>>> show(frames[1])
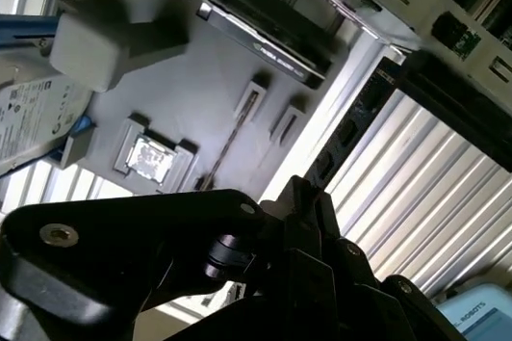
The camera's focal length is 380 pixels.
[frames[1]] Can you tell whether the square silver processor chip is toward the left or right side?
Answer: left
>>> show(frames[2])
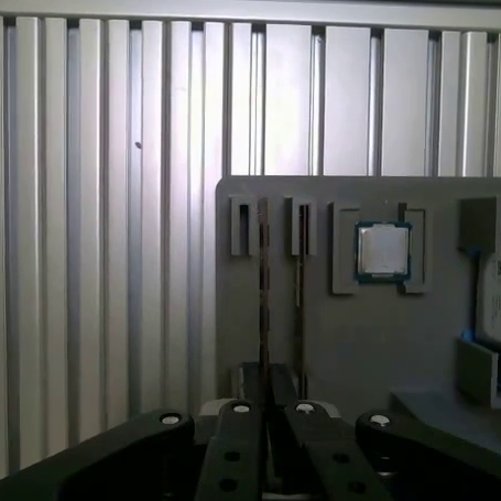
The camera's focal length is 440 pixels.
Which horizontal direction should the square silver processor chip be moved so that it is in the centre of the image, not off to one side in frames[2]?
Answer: left
